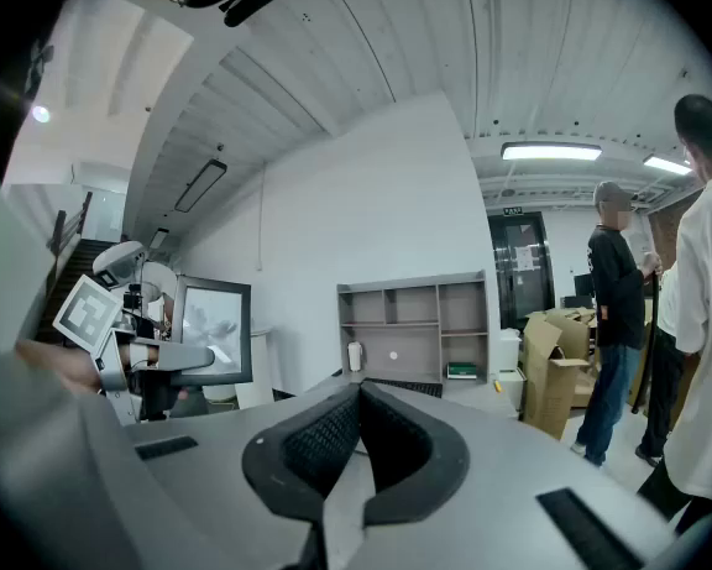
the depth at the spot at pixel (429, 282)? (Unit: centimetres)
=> 100.9 centimeters
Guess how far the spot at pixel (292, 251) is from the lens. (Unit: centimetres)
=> 158.9 centimeters
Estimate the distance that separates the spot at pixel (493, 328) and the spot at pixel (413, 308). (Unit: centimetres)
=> 49.2 centimeters
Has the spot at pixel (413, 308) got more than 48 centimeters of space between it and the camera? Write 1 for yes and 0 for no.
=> 1
